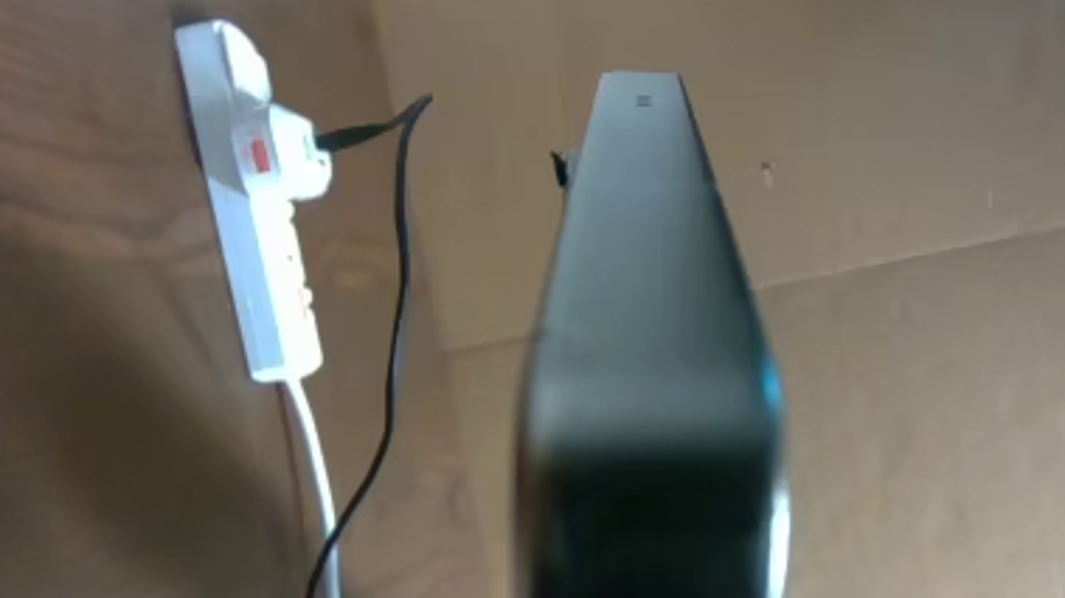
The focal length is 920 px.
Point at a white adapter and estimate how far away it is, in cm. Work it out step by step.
Pixel: (265, 164)
Endpoints: (234, 26), (313, 368)
Apparent size = √((313 − 234)² + (368 − 26)²) = 351 px
Actual size ≈ 20.3 cm
Depth = focal length × actual size ÷ apparent size = 920 × 20.3 ÷ 351 = 53.2 cm
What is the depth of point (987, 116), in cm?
91.1
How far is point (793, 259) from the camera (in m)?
0.933
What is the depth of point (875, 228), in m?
0.925
